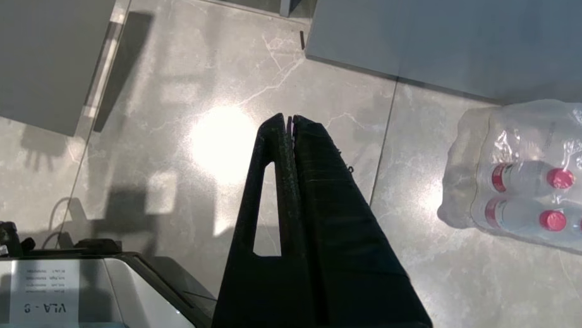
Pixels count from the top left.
### The surface at x=414, y=187 and the surface at x=576, y=301: distance? No need to be exact.
0.34 metres

### What's the distance to the surface at x=576, y=301 from the camera position? No need to be exact.
0.77 metres

### Determine whether the surface at x=424, y=197 is positioned at a distance of less than 1 metre from the camera. (yes/no)
yes

### How far away does the surface at x=96, y=25 sit from the point where this was shot? No need to be exact.
0.64 metres

### What's the distance to the surface at x=454, y=110 from the camera position? No need to be exact.
0.77 metres

